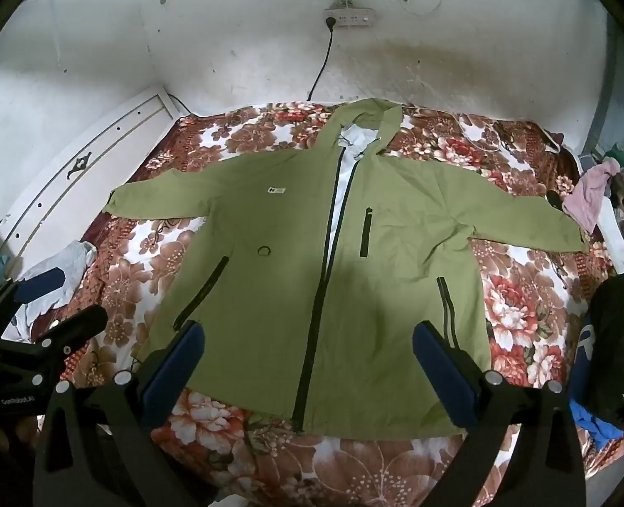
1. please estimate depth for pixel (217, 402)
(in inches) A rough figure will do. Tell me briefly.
Pixel (217, 402) lies at roughly 14 inches from the camera.
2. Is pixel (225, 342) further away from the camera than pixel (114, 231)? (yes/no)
no
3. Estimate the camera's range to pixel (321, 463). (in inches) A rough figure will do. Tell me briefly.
The estimated depth of pixel (321, 463) from the camera is 11 inches.
